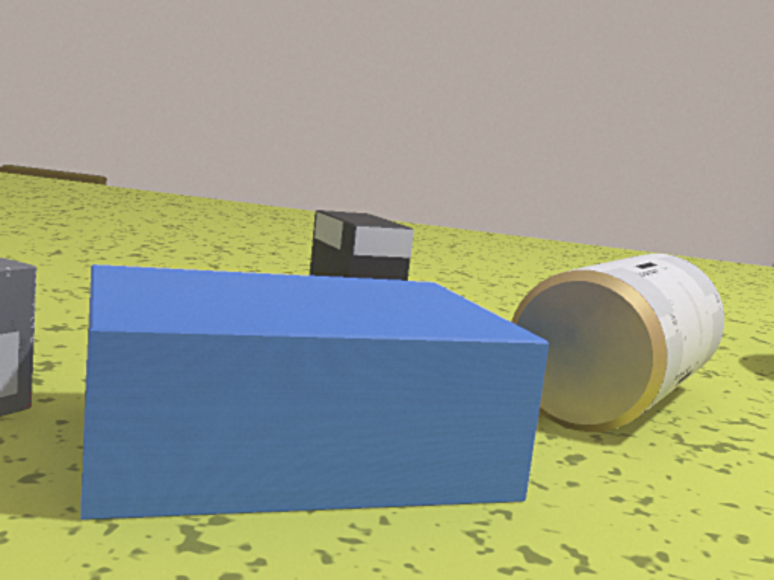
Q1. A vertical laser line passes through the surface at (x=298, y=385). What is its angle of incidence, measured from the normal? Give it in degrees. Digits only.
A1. 90

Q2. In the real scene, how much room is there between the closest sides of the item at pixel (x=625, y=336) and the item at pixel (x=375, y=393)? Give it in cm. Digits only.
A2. 3.4

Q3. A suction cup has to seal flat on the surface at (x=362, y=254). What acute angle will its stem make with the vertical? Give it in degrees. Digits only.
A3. 90

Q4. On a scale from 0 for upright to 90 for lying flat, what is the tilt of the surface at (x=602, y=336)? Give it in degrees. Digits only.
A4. 0

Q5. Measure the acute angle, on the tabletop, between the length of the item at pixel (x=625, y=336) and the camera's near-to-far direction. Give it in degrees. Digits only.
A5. 31

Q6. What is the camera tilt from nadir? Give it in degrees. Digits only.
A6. 80

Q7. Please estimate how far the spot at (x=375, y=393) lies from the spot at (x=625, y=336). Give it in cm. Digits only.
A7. 12.7

